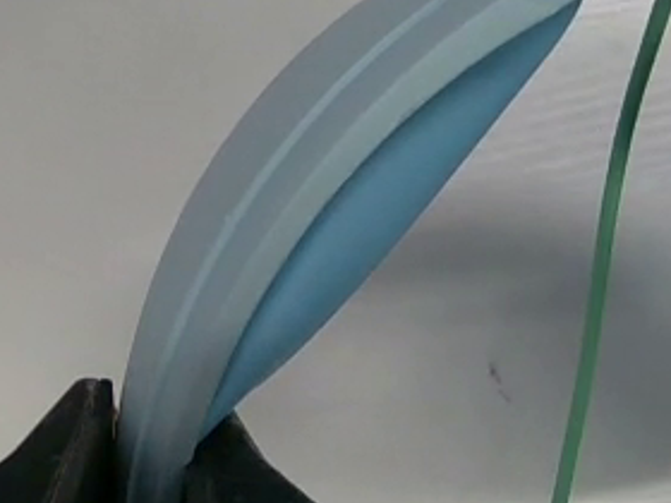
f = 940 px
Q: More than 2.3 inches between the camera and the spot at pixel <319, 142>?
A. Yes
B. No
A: A
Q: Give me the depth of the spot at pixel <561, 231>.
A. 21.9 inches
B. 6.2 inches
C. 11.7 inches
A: C
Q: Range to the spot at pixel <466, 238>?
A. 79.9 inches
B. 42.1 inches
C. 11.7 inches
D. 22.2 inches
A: C
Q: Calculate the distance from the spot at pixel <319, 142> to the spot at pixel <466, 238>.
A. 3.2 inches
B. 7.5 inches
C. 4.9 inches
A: B
